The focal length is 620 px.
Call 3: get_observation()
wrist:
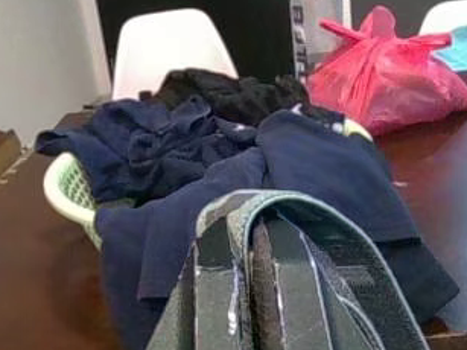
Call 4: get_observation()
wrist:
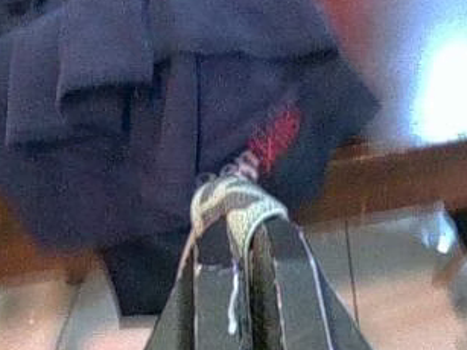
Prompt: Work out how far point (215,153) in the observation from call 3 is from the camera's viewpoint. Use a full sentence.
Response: The scene depth at point (215,153) in the observation from call 3 is 584 millimetres.

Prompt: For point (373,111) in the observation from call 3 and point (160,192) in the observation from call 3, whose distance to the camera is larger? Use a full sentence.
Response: Out of point (373,111) in the observation from call 3 and point (160,192) in the observation from call 3, the one further from the camera is point (373,111) in the observation from call 3.

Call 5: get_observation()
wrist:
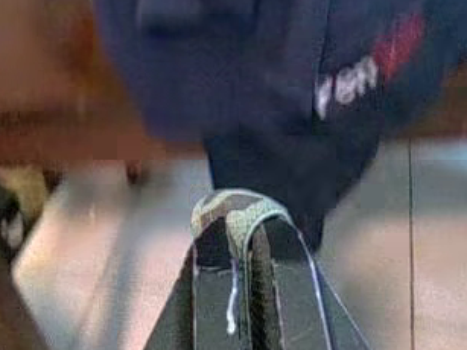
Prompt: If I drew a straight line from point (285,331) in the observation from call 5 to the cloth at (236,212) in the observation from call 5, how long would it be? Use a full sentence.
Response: As the crow flies, point (285,331) in the observation from call 5 to the cloth at (236,212) in the observation from call 5 is 31 millimetres.

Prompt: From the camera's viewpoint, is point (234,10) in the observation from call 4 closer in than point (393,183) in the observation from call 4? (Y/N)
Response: Y

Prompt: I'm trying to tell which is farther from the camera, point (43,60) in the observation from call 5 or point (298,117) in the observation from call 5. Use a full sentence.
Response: Between point (43,60) in the observation from call 5 and point (298,117) in the observation from call 5, the object deeper in the scene is point (43,60) in the observation from call 5.

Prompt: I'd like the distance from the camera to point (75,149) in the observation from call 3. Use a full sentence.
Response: Point (75,149) in the observation from call 3 has a depth from the camera of 616 millimetres.

